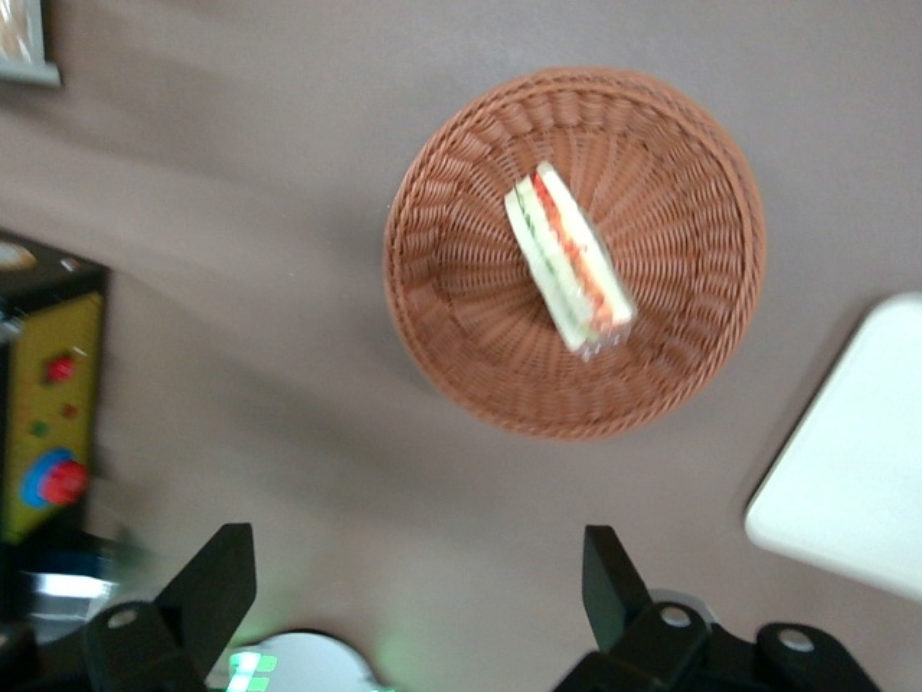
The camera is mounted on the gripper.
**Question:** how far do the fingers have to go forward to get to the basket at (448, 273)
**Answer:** 34.5 cm.

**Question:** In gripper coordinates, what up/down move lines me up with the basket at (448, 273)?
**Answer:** 6.7 cm up.

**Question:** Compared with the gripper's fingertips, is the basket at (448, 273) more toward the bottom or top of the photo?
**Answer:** Top.

